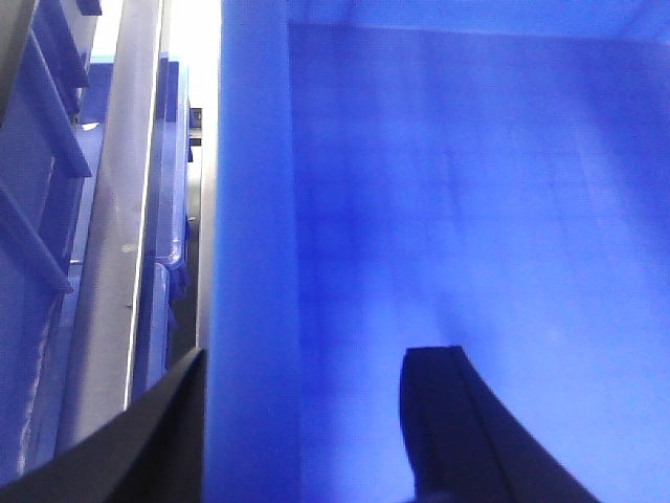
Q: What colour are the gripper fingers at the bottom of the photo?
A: Black
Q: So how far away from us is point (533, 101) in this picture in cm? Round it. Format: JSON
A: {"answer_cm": 31}
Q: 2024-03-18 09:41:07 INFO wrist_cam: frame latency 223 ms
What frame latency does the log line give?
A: 223 ms
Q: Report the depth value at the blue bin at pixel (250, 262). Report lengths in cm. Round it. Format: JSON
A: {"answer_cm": 10}
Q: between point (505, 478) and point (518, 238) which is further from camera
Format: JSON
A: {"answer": "point (518, 238)"}
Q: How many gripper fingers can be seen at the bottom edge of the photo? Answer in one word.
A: Two
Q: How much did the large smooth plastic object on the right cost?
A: Can't tell from the photo
